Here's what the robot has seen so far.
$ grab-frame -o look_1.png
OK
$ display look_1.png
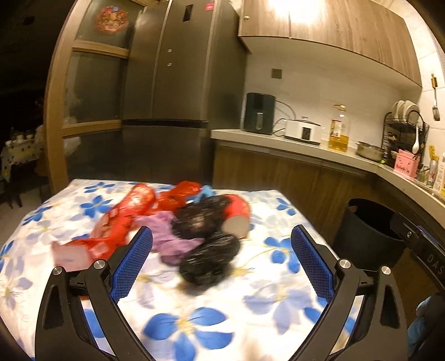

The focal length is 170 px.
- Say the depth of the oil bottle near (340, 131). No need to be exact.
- Depth: 94 cm.
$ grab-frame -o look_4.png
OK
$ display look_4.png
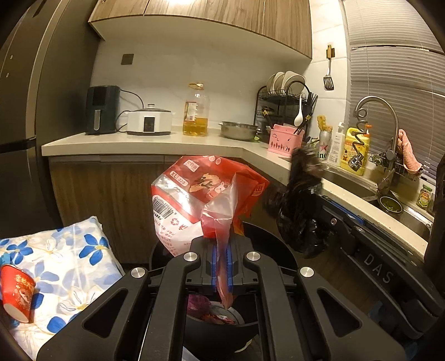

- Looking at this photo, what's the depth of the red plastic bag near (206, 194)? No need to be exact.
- It's roughly 11 cm from the lens.
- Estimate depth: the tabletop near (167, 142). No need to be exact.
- The tabletop near (167, 142) sits about 67 cm away.
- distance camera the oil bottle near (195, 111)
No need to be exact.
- 95 cm or so.
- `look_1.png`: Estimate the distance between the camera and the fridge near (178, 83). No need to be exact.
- I'd say 81 cm.
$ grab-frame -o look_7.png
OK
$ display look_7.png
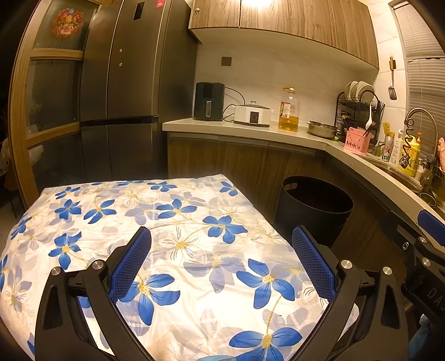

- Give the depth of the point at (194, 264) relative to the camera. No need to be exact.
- Looks like 27 cm.
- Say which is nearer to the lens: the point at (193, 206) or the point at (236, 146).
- The point at (193, 206), I think.
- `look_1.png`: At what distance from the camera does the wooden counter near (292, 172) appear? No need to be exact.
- I'd say 86 cm.
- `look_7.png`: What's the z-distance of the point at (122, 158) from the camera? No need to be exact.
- About 95 cm.
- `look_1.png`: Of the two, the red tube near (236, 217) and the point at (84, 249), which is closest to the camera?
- The point at (84, 249) is closer to the camera.
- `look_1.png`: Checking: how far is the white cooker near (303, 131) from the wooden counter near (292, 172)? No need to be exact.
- About 32 cm.
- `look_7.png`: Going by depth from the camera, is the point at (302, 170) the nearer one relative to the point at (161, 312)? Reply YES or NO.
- NO
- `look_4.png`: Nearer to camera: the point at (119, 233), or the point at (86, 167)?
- Closer: the point at (86, 167)
